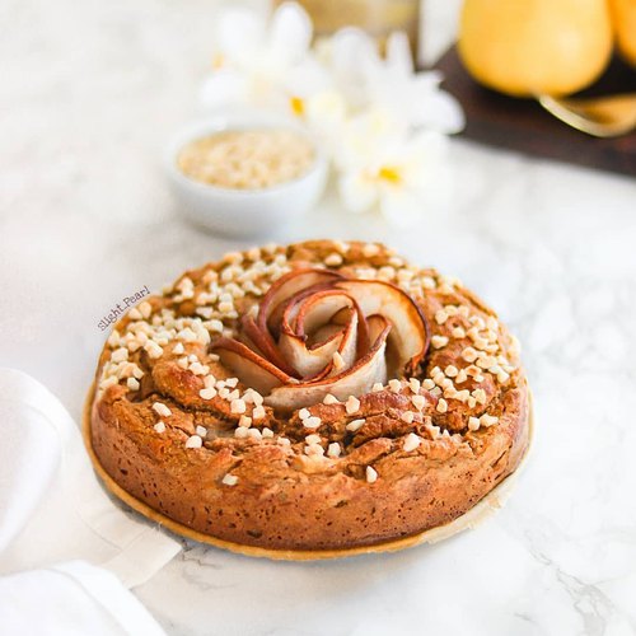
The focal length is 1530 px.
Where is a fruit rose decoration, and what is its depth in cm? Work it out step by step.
Position in the image: (324, 337)
Edges: (220, 355), (424, 322)
Apparent span = sqrt((424 - 220)^2 + (355 - 322)^2) = 207 px
Real span ≈ 9.7 cm
Distance = focal length * real span / apparent span = 1530 * 9.7 / 207 = 71.7 cm
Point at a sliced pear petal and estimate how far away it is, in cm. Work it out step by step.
Position in the image: (337, 382)
Edges: (275, 407), (384, 359)
Apparent span = sqrt((384 - 275)^2 + (407 - 359)^2) = 119 px
Real span ≈ 5.4 cm
Distance = focal length * real span / apparent span = 1530 * 5.4 / 119 = 69.4 cm
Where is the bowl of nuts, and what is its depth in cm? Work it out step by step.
Position in the image: (246, 173)
Edges: (167, 168), (326, 176)
Apparent span = sqrt((326 - 167)^2 + (176 - 168)^2) = 159 px
Real span ≈ 9.2 cm
Distance = focal length * real span / apparent span = 1530 * 9.2 / 159 = 88.5 cm
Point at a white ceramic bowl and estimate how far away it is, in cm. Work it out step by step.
Position in the image: (244, 201)
Edges: (167, 168), (318, 197)
Apparent span = sqrt((318 - 167)^2 + (197 - 168)^2) = 154 px
Real span ≈ 8.8 cm
Distance = focal length * real span / apparent span = 1530 * 8.8 / 154 = 87.4 cm
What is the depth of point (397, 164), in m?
0.907
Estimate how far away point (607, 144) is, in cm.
95.0
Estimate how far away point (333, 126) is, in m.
0.918
